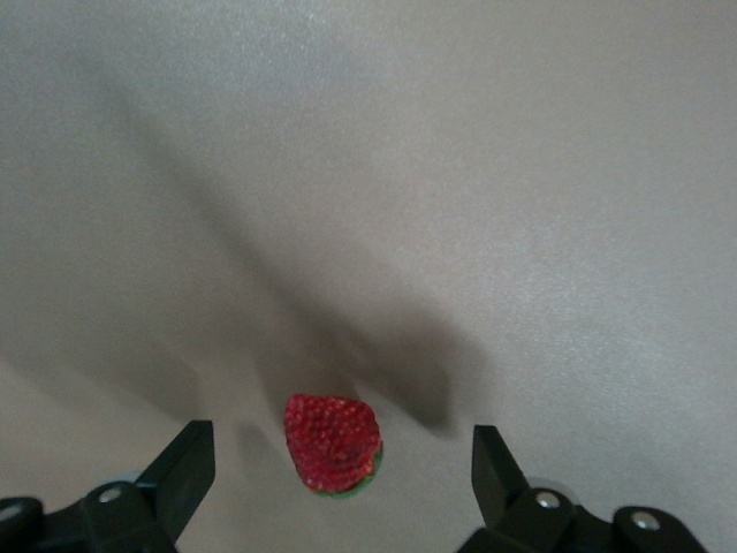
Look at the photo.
### Exceeds 2.4 in in width: the strawberry?
[A] No [B] Yes
A

